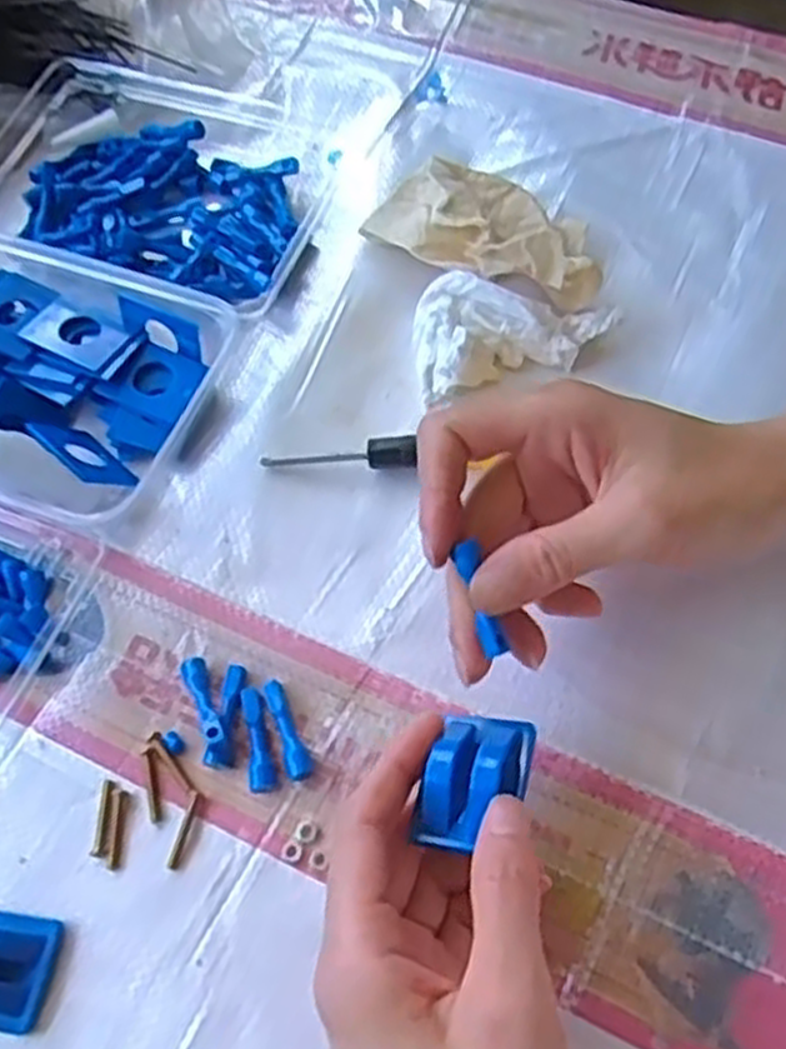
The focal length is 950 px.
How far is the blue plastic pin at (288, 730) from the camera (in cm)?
34.9
